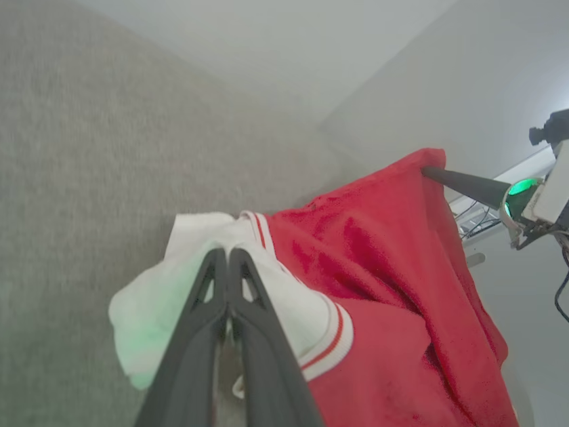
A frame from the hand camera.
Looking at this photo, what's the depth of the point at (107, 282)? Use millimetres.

148 millimetres

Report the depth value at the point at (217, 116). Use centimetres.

29.2 centimetres

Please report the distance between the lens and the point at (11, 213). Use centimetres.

13.2 centimetres

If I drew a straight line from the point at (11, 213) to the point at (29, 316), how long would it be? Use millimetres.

48 millimetres

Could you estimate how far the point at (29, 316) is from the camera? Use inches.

4.7 inches

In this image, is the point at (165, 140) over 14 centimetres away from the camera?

yes

